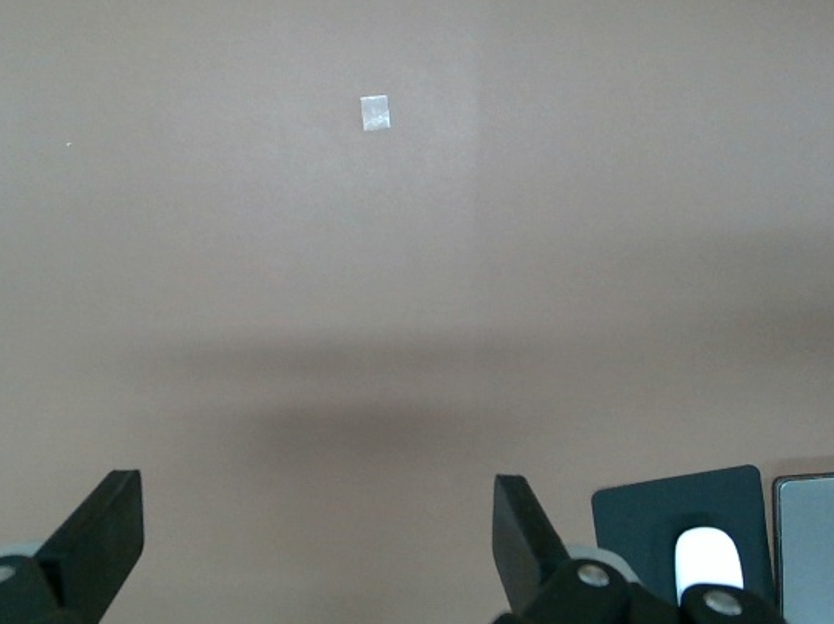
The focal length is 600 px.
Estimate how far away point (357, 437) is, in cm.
56.1
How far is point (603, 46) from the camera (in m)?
0.532
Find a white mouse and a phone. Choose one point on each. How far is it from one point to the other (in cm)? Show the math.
White mouse: at (707, 555), depth ~ 55.5 cm
Phone: at (808, 501), depth ~ 55.5 cm
Offset in the image plane ~ 10.8 cm
Depth offset = 55.5 - 55.5 = 0.0 cm
Total distance = sqrt(offset in the image plane**2 + depth offset**2) = sqrt(10.8**2 + 0.0**2) = 10.8 cm
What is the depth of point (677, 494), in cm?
56.2
